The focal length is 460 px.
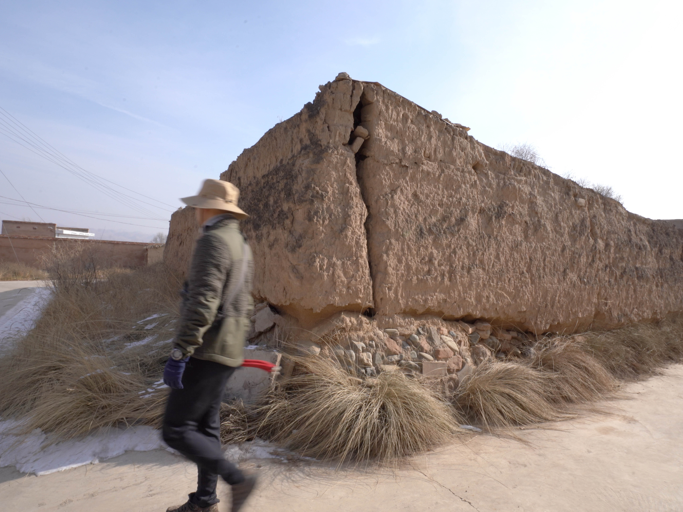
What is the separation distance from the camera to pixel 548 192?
5.02m

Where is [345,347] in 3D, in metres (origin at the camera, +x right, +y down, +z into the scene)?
(0.03, 0.73, 3.65)

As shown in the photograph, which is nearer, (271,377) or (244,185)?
(271,377)

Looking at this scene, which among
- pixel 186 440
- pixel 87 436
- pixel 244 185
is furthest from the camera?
pixel 244 185

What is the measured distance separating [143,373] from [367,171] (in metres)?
2.59

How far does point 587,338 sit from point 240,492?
443cm

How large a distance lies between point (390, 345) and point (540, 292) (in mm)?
1981

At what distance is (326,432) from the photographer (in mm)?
3055

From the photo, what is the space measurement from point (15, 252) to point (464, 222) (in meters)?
23.4

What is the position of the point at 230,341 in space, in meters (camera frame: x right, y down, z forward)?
(-0.53, 0.41, 2.21)

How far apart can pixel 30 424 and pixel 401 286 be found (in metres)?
2.92

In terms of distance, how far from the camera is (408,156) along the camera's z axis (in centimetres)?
408

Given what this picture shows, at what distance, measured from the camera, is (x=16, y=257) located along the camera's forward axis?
21.4m

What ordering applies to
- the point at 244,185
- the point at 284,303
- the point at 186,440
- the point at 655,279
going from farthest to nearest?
the point at 655,279, the point at 244,185, the point at 284,303, the point at 186,440

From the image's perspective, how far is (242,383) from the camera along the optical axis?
3.49 meters

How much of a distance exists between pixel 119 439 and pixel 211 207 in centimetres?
190

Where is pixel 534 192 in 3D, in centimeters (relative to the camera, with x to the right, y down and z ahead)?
(210, -70, 486)

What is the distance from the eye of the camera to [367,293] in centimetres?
374

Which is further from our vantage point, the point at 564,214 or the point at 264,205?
the point at 564,214

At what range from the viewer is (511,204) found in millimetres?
4644

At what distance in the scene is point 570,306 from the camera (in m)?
5.01

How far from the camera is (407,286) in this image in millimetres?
3935

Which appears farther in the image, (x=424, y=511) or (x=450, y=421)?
(x=450, y=421)
